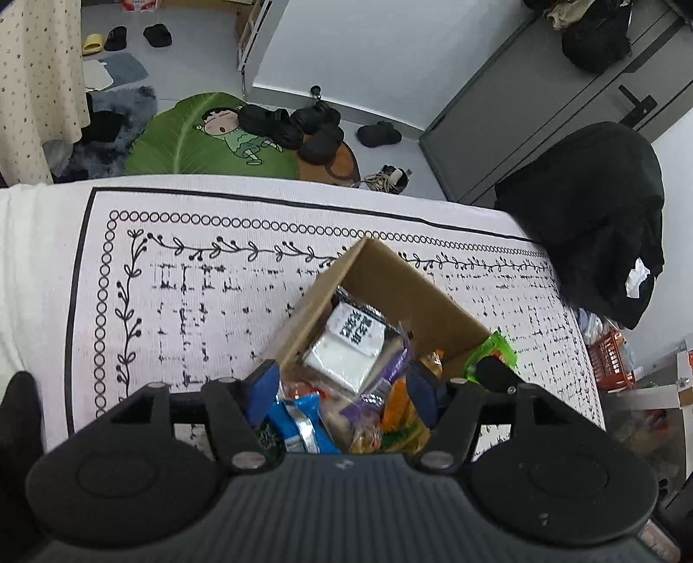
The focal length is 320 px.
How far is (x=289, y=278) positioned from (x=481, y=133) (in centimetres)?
130.4

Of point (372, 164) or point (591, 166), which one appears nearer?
point (591, 166)

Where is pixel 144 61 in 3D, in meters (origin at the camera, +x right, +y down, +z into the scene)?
(-0.863, -0.986, 0.926)

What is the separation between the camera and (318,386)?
0.240m

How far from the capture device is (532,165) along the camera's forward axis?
667 mm

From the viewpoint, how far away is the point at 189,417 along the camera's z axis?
3.37 inches

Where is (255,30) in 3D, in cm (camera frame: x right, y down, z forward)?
(-36.7, -107.8, 98.2)

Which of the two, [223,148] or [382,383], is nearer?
[382,383]

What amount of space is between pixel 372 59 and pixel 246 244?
1163mm

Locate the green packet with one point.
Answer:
[492, 351]

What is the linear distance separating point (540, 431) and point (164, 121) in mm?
1173

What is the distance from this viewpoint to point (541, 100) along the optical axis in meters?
0.927

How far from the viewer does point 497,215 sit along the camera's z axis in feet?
1.842

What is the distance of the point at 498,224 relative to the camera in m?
0.542

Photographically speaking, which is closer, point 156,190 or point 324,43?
point 156,190

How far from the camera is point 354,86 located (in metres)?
1.160

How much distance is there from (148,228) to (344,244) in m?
0.211

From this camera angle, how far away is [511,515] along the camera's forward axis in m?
0.040

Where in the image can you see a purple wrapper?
(394, 368)

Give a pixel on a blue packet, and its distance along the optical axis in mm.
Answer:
(303, 422), 203 mm
